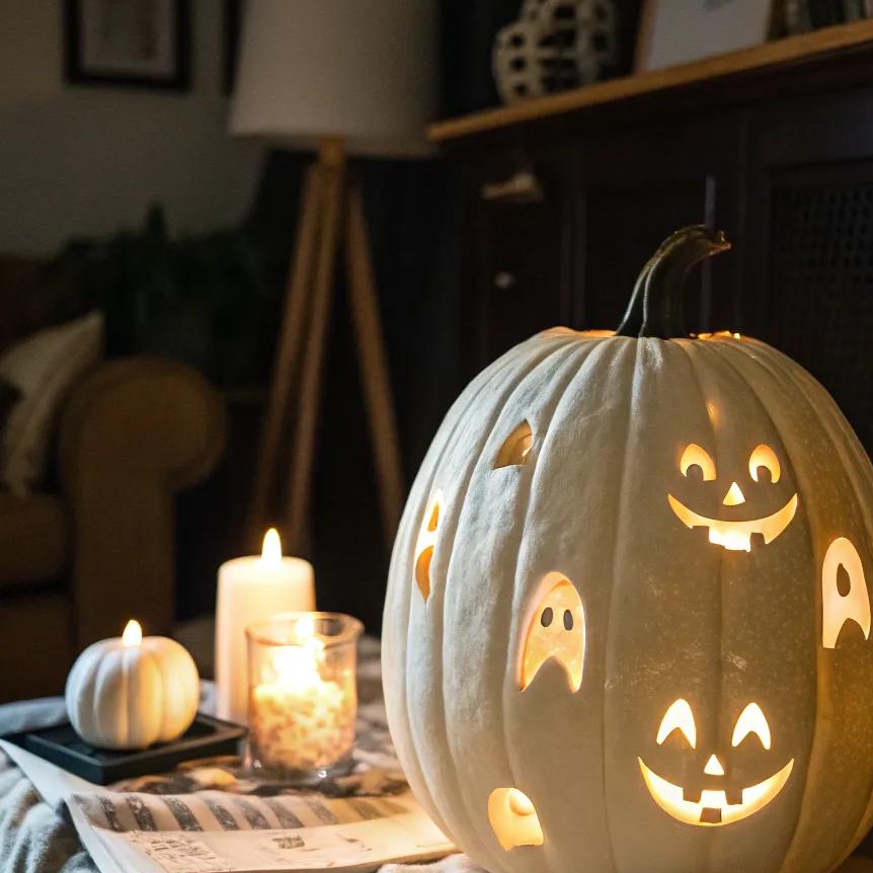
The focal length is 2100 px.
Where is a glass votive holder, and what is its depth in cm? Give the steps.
Position in the image: (302, 696)
Endpoints: (296, 783), (308, 613)
Size in pixels = sqrt((308 - 296)**2 + (783 - 613)**2) = 170 px
Actual size ~ 9.8 cm
Depth = focal length * actual size / size in pixels = 2100 * 9.8 / 170 = 121.1 cm
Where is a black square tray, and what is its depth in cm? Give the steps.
Position in the image: (128, 760)
Endpoints: (16, 743), (243, 737)
Size in pixels = sqrt((243 - 16)**2 + (743 - 737)**2) = 227 px
Actual size ~ 13.1 cm
Depth = focal length * actual size / size in pixels = 2100 * 13.1 / 227 = 121.2 cm
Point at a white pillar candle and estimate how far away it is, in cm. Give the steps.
Position in the image: (250, 606)
Endpoints: (217, 711), (275, 529)
Size in pixels = sqrt((275 - 217)**2 + (711 - 529)**2) = 191 px
Actual size ~ 11.8 cm
Depth = focal length * actual size / size in pixels = 2100 * 11.8 / 191 = 129.7 cm
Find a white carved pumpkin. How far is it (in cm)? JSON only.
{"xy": [648, 619], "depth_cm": 99.8}
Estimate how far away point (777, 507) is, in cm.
102.1
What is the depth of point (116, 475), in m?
1.932
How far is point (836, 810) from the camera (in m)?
1.033
